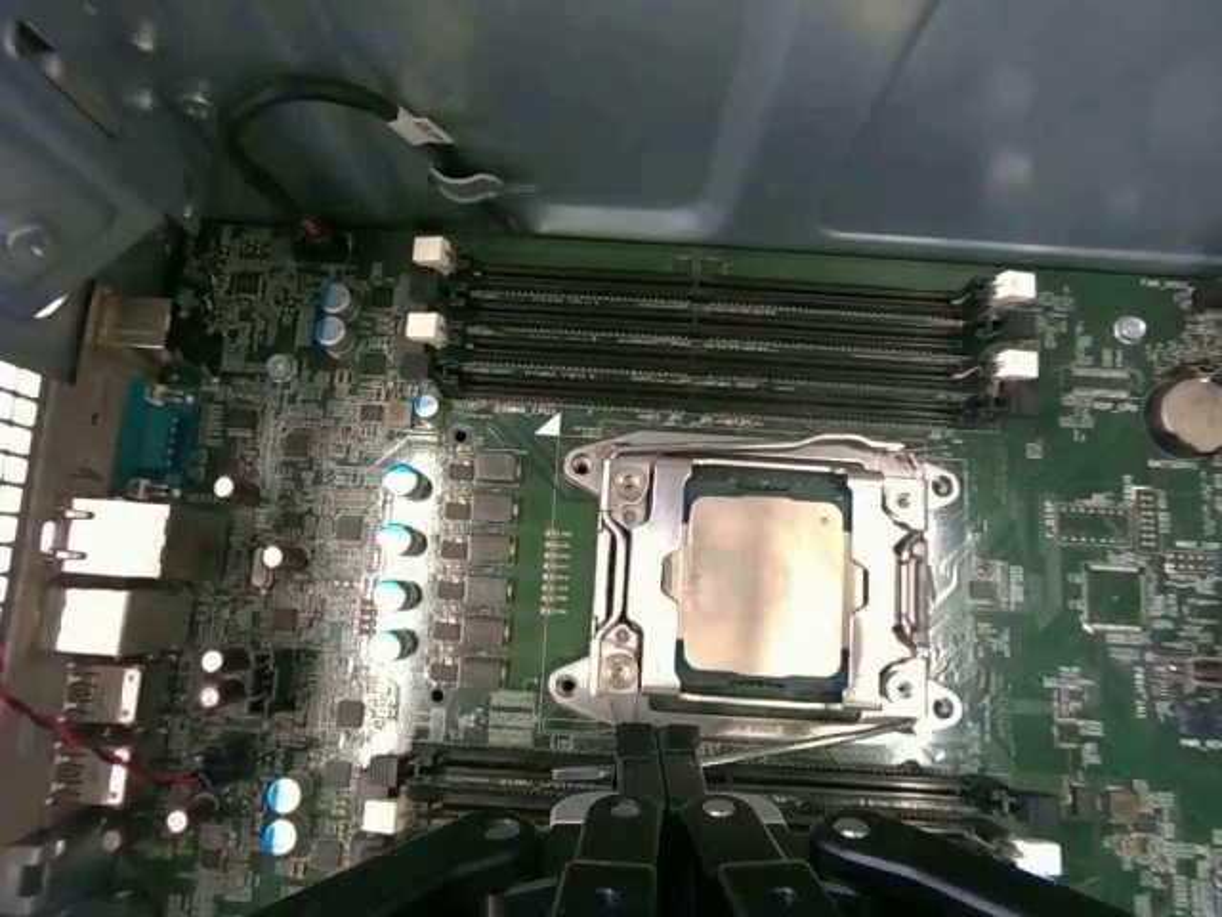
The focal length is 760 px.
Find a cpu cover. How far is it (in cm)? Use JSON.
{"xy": [642, 575], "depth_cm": 18.7}
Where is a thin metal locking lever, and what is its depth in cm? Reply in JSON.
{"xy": [814, 742], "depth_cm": 18.5}
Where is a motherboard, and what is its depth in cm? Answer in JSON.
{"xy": [287, 629], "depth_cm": 18.9}
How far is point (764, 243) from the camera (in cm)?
20.7
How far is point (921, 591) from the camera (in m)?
0.19
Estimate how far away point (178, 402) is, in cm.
19.6
